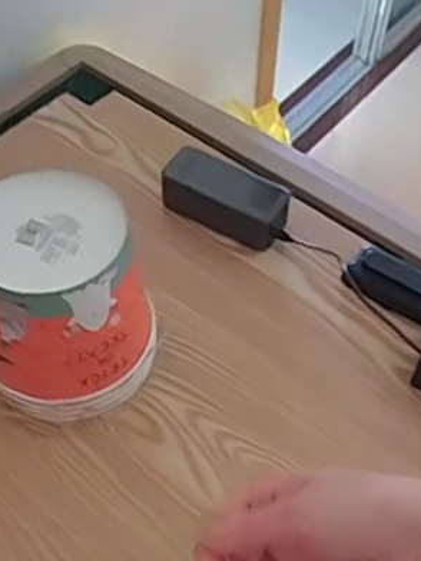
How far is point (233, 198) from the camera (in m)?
0.818
